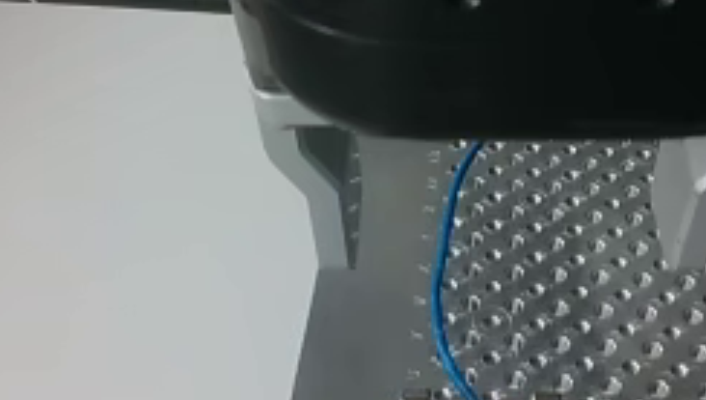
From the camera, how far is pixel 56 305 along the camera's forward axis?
1.186 meters

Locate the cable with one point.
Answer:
[438,268]

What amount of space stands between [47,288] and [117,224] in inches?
5.24

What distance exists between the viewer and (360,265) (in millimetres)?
415

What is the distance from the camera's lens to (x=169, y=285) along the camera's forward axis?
3.926ft

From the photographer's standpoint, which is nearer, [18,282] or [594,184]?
[594,184]

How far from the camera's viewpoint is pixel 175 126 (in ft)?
4.776

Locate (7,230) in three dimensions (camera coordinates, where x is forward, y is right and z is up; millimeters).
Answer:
(1299, -482, -43)

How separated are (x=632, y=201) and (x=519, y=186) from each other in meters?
0.058

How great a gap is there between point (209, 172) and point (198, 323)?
294 millimetres

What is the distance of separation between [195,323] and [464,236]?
30.65 inches

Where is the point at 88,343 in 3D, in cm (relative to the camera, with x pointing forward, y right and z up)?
(113.7, -32.6, -17.8)

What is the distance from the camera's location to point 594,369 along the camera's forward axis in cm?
36.4

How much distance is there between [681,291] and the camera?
0.391 m

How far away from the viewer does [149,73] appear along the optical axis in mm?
1565

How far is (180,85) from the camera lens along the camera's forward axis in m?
1.535

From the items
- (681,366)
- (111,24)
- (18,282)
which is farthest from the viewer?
(111,24)

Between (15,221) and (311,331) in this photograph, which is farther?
(15,221)
